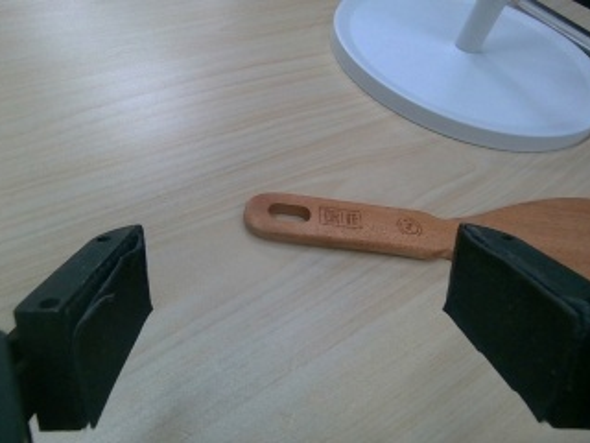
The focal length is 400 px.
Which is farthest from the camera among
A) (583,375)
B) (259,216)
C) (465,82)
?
(465,82)

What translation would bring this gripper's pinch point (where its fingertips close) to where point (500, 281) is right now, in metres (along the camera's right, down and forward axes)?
(0.040, 0.005, -0.030)

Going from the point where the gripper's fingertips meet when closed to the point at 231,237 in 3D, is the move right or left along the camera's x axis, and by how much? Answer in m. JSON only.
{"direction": "left", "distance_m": 0.029}

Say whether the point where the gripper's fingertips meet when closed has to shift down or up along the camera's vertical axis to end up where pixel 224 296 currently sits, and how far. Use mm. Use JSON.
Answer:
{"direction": "down", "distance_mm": 24}

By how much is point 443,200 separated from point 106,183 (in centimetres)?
17.4

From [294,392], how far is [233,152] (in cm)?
12.4

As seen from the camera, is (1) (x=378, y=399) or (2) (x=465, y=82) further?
(2) (x=465, y=82)

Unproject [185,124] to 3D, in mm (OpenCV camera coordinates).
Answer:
(-62, -54, 219)

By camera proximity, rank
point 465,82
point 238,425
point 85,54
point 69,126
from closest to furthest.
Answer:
point 238,425
point 69,126
point 85,54
point 465,82

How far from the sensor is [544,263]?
8.1 cm

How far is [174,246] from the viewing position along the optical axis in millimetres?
171

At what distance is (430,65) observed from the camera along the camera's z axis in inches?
11.24

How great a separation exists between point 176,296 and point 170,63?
0.164 m

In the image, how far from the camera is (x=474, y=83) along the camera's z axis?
281 mm

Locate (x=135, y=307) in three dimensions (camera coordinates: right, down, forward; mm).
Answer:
(-36, 19, 87)

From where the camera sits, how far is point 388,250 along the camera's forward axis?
188 millimetres

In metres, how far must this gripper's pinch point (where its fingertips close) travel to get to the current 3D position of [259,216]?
0.070

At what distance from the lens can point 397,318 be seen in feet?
0.566

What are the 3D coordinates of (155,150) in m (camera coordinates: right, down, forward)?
(-0.073, -0.037, 0.202)

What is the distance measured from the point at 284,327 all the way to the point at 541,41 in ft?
1.086

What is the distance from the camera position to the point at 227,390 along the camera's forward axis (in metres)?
0.141

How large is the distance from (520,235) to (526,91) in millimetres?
134

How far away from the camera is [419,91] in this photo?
26.3 centimetres

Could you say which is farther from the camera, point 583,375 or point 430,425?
point 430,425

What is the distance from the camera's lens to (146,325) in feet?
0.487

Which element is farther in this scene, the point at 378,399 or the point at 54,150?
the point at 54,150

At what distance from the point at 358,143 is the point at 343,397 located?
14.3 cm
